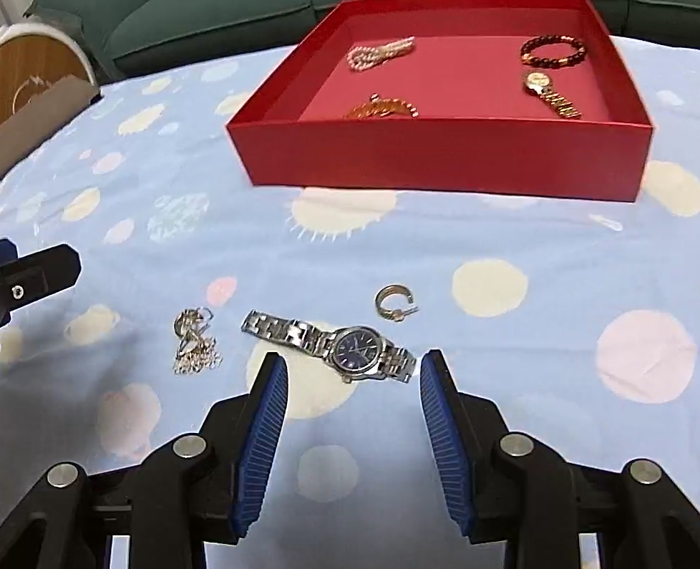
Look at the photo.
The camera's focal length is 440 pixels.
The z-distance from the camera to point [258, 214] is 26.5 cm.
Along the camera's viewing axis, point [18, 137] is 49.8 cm out.
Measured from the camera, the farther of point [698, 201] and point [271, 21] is point [271, 21].
